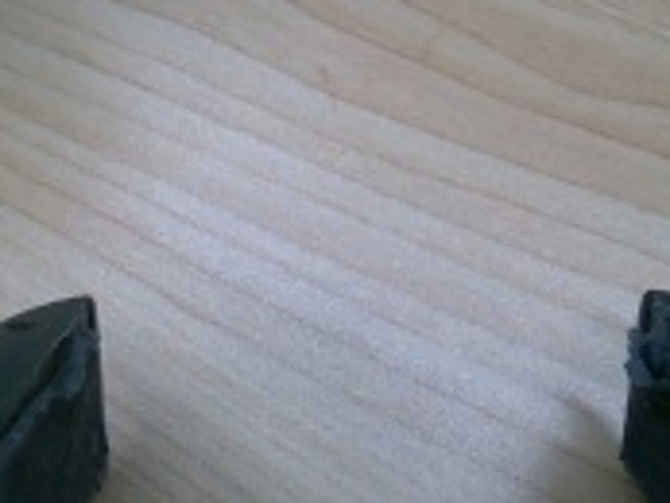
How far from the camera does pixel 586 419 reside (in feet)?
0.359

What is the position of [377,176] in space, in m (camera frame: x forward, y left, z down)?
(0.130, -0.006, -0.011)

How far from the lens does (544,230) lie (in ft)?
0.412

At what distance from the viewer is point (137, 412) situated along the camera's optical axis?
108mm

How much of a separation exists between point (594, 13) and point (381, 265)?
65 millimetres

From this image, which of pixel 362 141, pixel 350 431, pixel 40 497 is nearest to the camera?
pixel 40 497

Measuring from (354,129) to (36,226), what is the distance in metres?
0.051

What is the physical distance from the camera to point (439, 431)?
10.8 centimetres

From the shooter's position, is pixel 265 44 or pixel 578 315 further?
pixel 265 44

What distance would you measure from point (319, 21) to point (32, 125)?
0.169 ft

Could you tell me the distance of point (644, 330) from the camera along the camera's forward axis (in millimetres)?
92

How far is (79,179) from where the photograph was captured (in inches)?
5.02

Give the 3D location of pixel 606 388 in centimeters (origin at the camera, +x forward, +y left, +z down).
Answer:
(11.2, -3.6, 1.8)

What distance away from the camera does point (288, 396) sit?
110mm

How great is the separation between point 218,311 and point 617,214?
6.1cm

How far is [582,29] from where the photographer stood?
5.84 inches

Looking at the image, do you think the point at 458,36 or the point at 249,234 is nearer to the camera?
the point at 249,234

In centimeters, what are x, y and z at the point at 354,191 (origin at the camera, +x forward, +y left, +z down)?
(12.8, -0.3, -0.9)

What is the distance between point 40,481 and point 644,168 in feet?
0.333

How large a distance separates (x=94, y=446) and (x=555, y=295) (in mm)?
66

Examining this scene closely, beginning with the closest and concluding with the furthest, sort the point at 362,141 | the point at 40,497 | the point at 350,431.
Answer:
the point at 40,497 → the point at 350,431 → the point at 362,141

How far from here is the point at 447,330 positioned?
0.116 m

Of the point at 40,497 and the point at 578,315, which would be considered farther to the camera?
the point at 578,315
